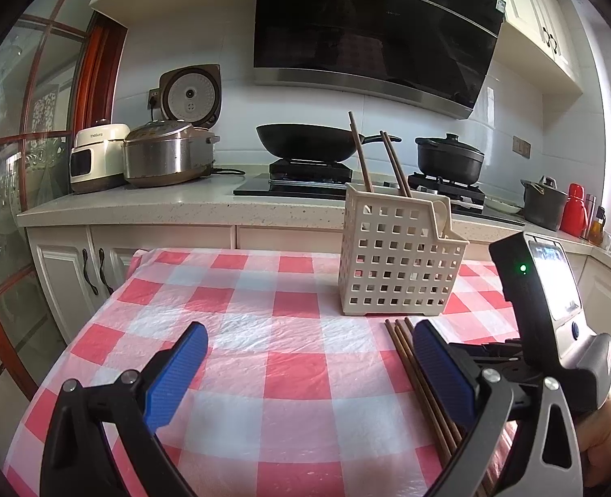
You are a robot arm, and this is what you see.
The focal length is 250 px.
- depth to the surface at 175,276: 352 millimeters
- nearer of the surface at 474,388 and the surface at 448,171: the surface at 474,388
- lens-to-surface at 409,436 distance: 140 millimeters
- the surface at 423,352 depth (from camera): 102 millimeters
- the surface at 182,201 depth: 418 millimeters
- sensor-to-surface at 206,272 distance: 374 millimeters
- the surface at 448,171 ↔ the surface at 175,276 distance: 747 millimeters
